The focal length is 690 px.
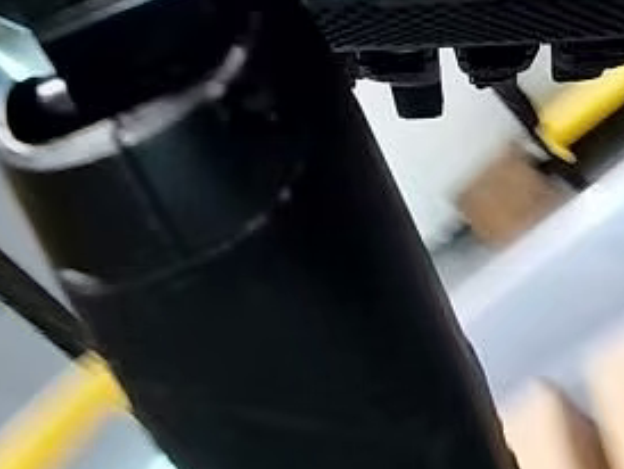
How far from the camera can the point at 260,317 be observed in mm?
67

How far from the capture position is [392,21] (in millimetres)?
73

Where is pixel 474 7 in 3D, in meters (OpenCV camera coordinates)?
(0.017, -0.023, 0.069)

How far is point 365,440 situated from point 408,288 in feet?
0.06

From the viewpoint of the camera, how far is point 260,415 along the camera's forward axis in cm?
7.2

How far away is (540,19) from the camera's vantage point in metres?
0.07

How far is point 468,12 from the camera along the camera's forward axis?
0.232 ft

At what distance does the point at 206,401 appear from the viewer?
0.07m

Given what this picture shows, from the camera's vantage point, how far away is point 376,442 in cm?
7.5

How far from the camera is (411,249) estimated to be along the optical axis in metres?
0.07

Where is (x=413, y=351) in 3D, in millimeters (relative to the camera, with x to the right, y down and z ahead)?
(11, 13, 73)

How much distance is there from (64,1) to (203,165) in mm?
19

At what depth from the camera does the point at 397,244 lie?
7.2 cm

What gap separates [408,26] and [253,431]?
0.152 feet

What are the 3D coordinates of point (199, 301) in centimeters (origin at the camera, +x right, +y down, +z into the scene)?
(-1.0, 0.6, 6.6)

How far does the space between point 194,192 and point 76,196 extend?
1.0 cm

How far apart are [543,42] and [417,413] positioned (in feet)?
0.15
